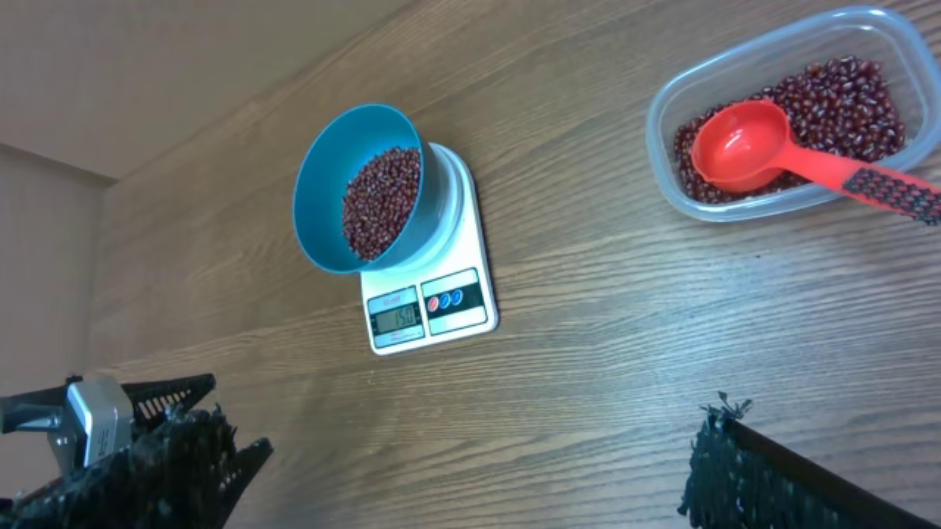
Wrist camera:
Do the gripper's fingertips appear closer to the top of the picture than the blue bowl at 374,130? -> No.
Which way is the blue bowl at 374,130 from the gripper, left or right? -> That's left.
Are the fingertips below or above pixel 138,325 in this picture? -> In the picture, the fingertips are below pixel 138,325.
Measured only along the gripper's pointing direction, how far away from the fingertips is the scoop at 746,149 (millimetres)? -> 285 mm from the fingertips.
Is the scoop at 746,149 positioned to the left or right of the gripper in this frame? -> Right.
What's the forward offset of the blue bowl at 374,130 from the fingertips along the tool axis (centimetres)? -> Approx. 43.5 cm.
